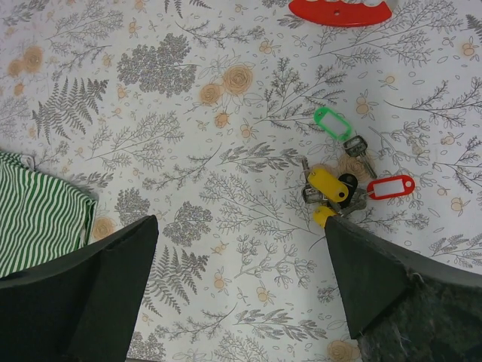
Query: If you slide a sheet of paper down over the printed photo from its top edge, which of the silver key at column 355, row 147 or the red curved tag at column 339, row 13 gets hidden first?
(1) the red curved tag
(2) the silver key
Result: (1) the red curved tag
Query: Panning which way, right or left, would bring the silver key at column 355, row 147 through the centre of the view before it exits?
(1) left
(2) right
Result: (2) right
